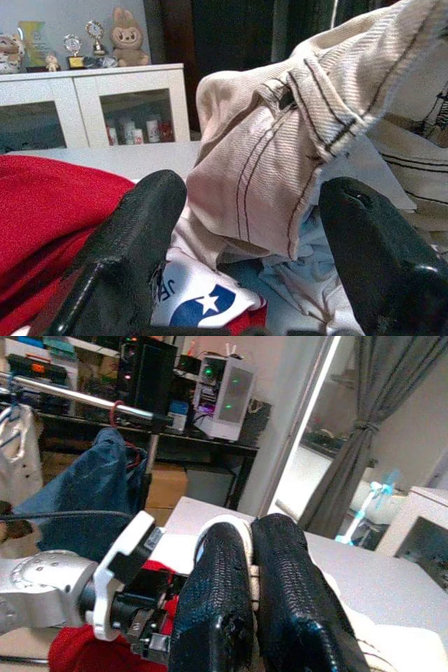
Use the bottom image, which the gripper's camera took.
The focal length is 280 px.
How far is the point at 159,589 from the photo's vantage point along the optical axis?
0.260 meters

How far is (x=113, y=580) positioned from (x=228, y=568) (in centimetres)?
19.4

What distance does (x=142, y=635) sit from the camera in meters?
0.240

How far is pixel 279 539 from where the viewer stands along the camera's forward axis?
0.076 metres

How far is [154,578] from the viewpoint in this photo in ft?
0.883

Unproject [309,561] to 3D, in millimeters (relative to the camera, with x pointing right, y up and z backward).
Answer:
(21, -15, -70)

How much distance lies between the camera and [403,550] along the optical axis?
1.008m

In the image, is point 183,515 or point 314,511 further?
point 314,511

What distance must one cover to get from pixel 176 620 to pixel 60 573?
0.772ft

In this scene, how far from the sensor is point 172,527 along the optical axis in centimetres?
64.3

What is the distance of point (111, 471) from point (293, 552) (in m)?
0.758

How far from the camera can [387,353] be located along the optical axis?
48.84 inches

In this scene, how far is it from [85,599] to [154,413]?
2.059 ft

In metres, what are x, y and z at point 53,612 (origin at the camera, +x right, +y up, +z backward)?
(-0.149, -0.100, -0.246)

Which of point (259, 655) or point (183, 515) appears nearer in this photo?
point (259, 655)

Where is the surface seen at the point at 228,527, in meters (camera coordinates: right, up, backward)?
(0.002, -0.008, -0.082)

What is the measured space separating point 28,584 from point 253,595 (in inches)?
9.72

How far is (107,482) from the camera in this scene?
74.5 cm

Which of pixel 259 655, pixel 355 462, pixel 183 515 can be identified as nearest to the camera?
pixel 259 655

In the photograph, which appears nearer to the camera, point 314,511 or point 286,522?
point 286,522

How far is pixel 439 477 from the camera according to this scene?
1241 mm

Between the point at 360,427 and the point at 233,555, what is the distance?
1.509m

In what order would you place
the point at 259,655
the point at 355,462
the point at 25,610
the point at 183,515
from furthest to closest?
the point at 355,462
the point at 183,515
the point at 25,610
the point at 259,655
